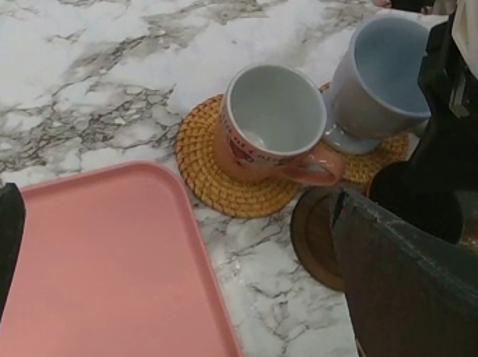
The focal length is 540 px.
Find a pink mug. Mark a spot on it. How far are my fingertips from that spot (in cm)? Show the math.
Where the fingertips would meet: at (175, 203), depth ≈ 14.9 cm
Pink mug: at (273, 114), depth ≈ 39.0 cm
Ahead = object depth − fingertip depth = 39.0 − 14.9 = 24.1 cm
Right of the fingertips ≈ 6.0 cm
Down from the fingertips ≈ -3.4 cm
Total distance = √(ahead² + right² + down²) = √(24.1² + 6.0² + (-3.4)²) = 25.1 cm
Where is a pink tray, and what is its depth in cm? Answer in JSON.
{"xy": [117, 325], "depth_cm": 36.9}
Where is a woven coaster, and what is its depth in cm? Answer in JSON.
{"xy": [237, 198], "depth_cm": 42.1}
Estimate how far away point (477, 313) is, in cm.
7.4
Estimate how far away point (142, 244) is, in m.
0.395
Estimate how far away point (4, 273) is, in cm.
13.6
